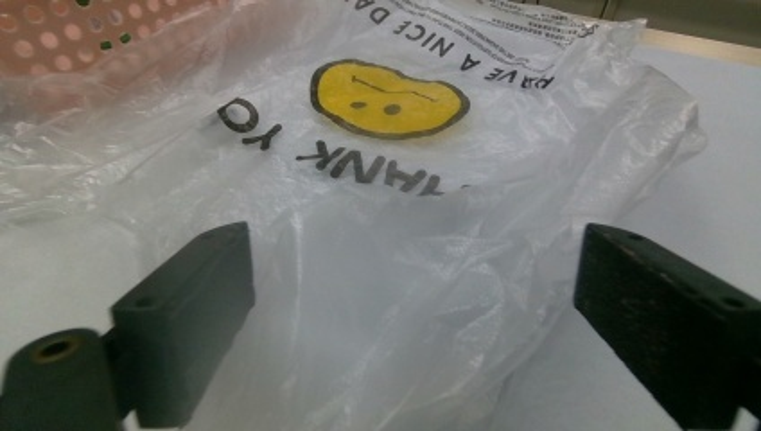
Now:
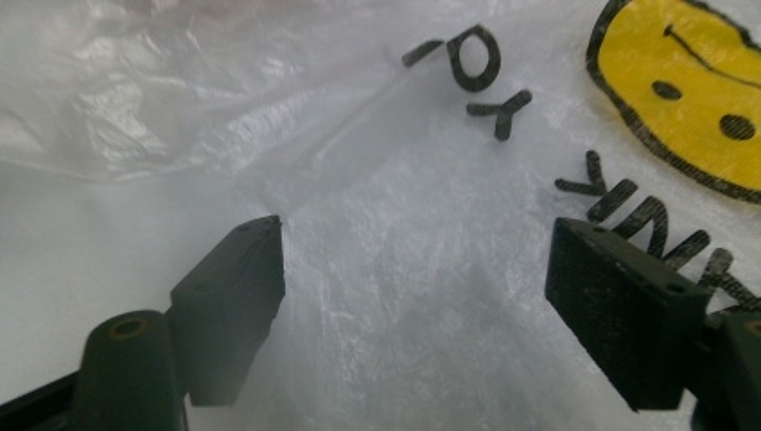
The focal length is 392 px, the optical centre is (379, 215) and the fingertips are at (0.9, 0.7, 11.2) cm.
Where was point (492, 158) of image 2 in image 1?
[260, 159]
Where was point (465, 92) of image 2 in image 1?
[239, 133]
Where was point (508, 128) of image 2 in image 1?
[268, 143]
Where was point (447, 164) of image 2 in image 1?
[233, 169]
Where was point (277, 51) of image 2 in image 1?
[112, 141]
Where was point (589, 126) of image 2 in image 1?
[317, 131]
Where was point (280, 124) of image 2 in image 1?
[116, 172]
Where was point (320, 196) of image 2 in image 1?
[151, 202]
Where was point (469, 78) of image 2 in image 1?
[238, 125]
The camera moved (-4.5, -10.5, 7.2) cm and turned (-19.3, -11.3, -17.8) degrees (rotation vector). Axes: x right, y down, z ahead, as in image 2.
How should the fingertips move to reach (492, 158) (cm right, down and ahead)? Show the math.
In image 1: (260, 159)
Lens distortion: small
Corrected for the turn = (260, 159) rotated by (19.3, 11.3, 17.8) degrees = (377, -8)
Parallax in y = -8 - 158 = -166 px
Pixels from centre = -8 - 215 = -223 px
Depth = (focal length · move down - pixels from centre · move ahead) / parallax = (392 · (-10.5) - (-223) · 7.2) / (-166) = (-4116 - (-1605.6)) / (-166) = -2510.4 / (-166) = 15.1 cm
Right of the camera = (x - centre x) · depth / focal length = (492 - 379) · 15.1 / 392 = 4.4 cm
Down from the camera = (y - centre y) · depth / focal length = (158 - 215) · 15.1 / 392 = -2.2 cm
From the fingertips = (right, down, depth) - fingertips = (4.4, -2.2, 15.1) - (0.9, 0.7, 11.2) = (3.5, -2.9, 3.9) cm
Between the fingers? no
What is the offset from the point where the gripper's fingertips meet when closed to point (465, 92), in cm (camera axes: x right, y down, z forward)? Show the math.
In image 1: (239, 133)
Lens distortion: small
Corrected for the turn = (239, 133) rotated by (19.3, 11.3, 17.8) degrees = (363, -46)
Parallax in y = -46 - 92 = -138 px
Pixels from centre = -46 - 215 = -261 px
Depth = (focal length · move down - pixels from centre · move ahead) / parallax = (392 · (-10.5) - (-261) · 7.2) / (-138) = (-4116 - (-1879.2)) / (-138) = -2236.8 / (-138) = 16.2 cm
Right of the camera = (x - centre x) · depth / focal length = (465 - 379) · 16.2 / 392 = 3.6 cm
Down from the camera = (y - centre y) · depth / focal length = (92 - 215) · 16.2 / 392 = -5.1 cm
From the fingertips = (right, down, depth) - fingertips = (3.6, -5.1, 16.2) - (0.9, 0.7, 11.2) = (2.7, -5.8, 5.0) cm
Between the fingers? no
